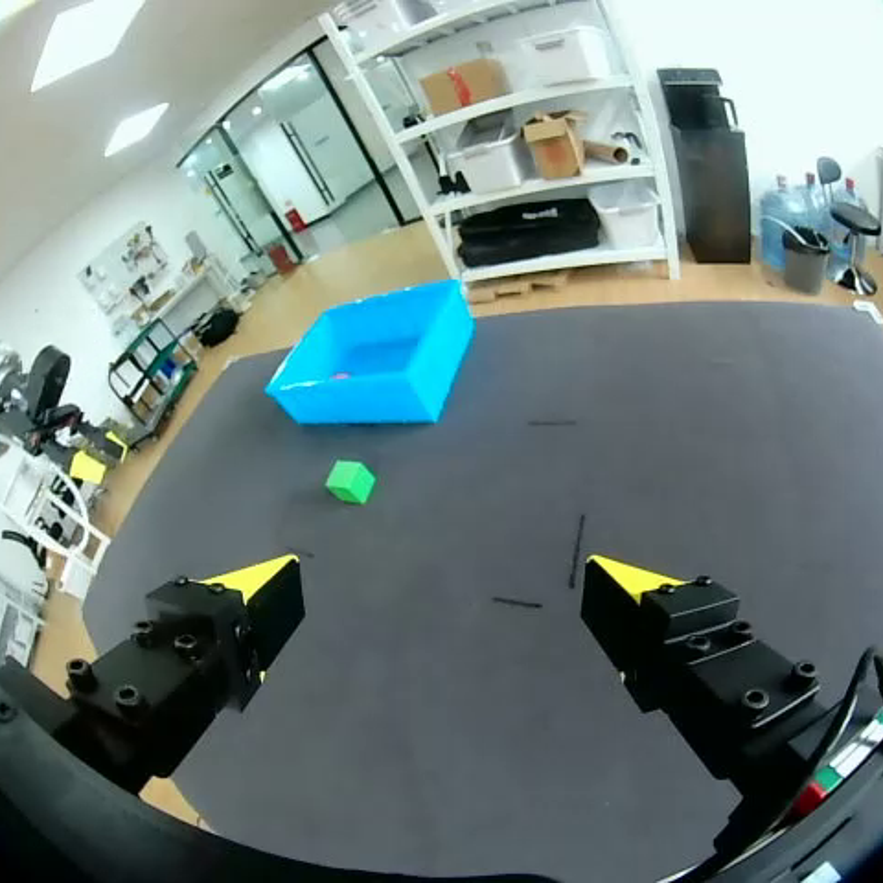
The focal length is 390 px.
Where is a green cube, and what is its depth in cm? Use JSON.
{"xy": [348, 482], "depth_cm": 35.3}
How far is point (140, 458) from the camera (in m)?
2.648
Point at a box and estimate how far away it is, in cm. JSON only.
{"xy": [381, 385], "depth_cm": 37.1}
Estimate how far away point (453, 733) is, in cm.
20.1
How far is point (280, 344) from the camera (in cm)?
258.0
